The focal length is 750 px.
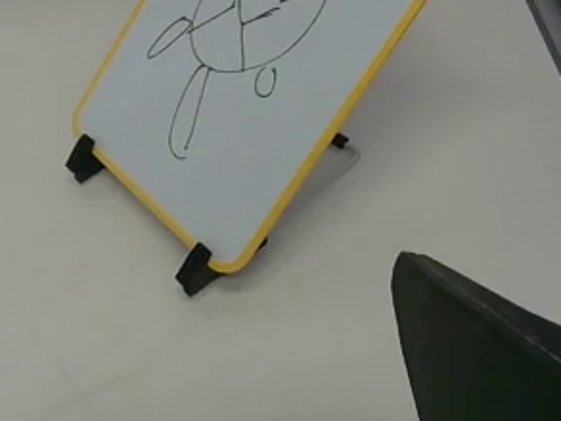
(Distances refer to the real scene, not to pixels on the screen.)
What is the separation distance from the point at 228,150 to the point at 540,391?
42.8cm

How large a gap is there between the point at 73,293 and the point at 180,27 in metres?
0.21

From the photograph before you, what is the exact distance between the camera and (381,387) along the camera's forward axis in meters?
0.48

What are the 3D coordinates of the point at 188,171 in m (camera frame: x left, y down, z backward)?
(0.066, -0.028, -0.528)

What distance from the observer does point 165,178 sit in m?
0.54

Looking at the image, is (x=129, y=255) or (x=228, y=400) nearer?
(x=228, y=400)

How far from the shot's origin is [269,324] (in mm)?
506

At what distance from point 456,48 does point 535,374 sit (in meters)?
0.60

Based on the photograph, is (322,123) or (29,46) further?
(29,46)

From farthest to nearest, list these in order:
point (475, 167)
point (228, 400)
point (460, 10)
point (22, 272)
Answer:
1. point (460, 10)
2. point (475, 167)
3. point (22, 272)
4. point (228, 400)

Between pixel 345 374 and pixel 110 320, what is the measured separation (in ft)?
0.54

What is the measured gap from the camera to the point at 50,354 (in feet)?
1.63

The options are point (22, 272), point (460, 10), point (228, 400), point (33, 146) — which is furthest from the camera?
point (460, 10)

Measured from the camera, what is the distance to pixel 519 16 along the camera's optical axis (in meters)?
0.68

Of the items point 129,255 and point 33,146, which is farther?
point 33,146

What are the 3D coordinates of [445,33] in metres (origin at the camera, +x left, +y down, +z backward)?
(-0.143, -0.156, -0.676)

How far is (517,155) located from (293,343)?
0.23 metres

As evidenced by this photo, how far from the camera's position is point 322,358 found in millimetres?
490

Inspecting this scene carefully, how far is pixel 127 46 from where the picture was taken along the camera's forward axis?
0.57 metres

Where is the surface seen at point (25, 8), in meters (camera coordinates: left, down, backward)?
(0.266, -0.211, -0.747)

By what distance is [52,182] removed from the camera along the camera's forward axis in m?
0.59

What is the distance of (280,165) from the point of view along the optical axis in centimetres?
49.0

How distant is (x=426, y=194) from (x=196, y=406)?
0.753 feet
